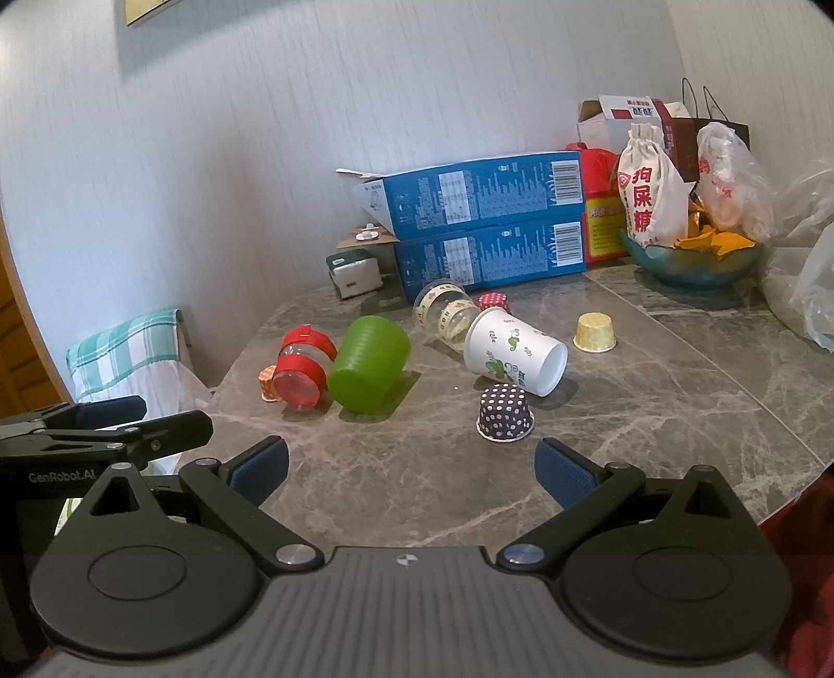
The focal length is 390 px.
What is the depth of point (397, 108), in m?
0.700
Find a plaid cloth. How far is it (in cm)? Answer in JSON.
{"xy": [108, 356], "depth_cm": 77.2}
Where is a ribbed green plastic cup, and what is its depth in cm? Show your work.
Pixel: (375, 349)
Edge pixels: (346, 408), (389, 320)
Apparent span = √((389 − 346)² + (408 − 320)²) = 98 px
Real span ≈ 9.9 cm
Distance from the camera = focal length × real span / apparent span = 390 × 9.9 / 98 = 39.4 cm
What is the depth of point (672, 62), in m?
0.631
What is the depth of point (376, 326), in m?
0.393
